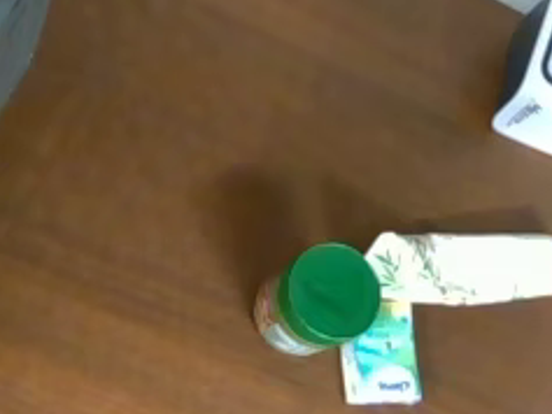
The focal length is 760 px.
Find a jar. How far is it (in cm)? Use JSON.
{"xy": [317, 301], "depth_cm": 50.0}
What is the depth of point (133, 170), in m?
0.582
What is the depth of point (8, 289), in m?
0.531
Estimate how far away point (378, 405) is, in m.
0.573
